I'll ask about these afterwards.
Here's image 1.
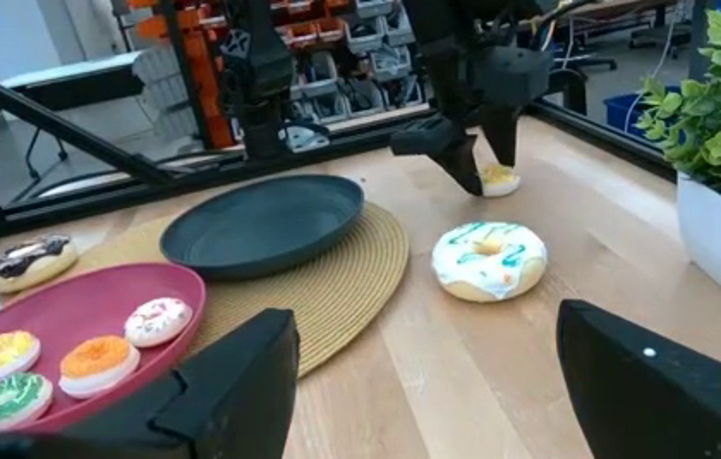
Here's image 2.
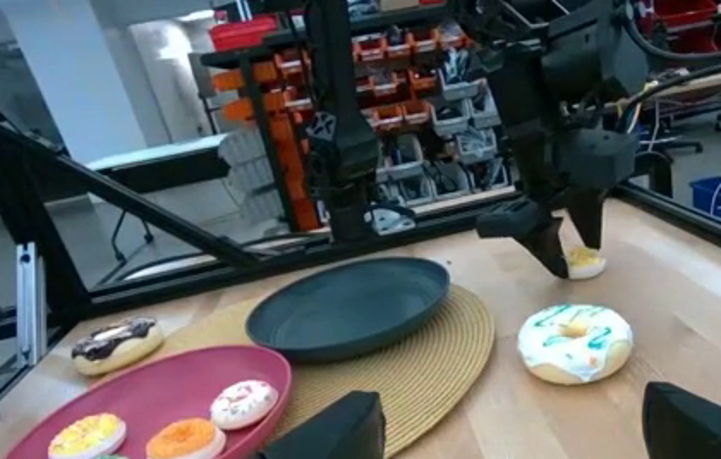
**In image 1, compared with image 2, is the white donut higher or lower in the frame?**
Higher.

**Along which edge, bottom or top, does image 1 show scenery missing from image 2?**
Bottom.

